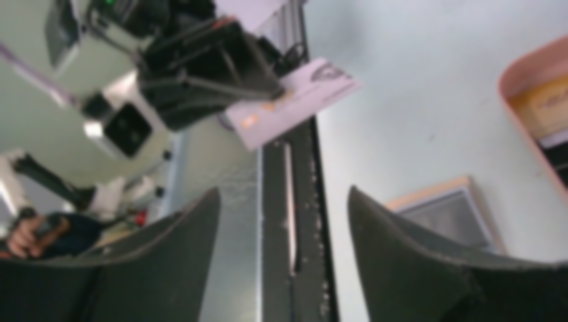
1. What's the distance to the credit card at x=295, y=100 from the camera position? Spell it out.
twenty centimetres
